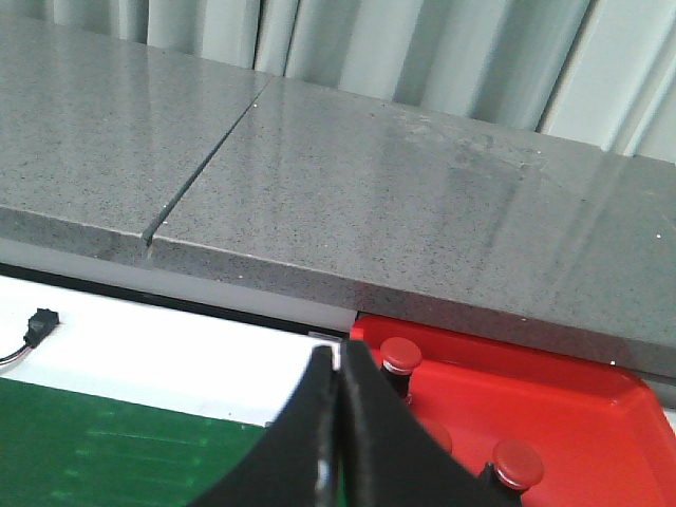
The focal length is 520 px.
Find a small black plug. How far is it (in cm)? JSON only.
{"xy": [43, 322], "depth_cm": 50.7}
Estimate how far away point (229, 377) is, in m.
0.509
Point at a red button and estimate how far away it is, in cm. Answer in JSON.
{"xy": [520, 469], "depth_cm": 39.0}
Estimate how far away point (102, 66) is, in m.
0.897
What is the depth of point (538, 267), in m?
0.620
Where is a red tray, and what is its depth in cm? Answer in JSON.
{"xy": [595, 423], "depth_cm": 54.9}
